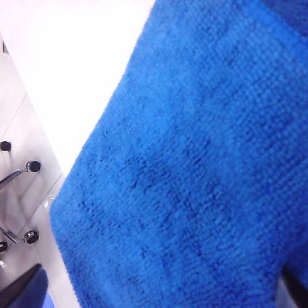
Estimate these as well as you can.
Given the gripper's current pointing direction, how far ahead of the fingertips is the rag located at 220,174? -> About 2.4 cm.
Can you confirm the jaws are lined up with the rag located at 220,174 to within 4.7 cm? Yes or no? -> Yes.
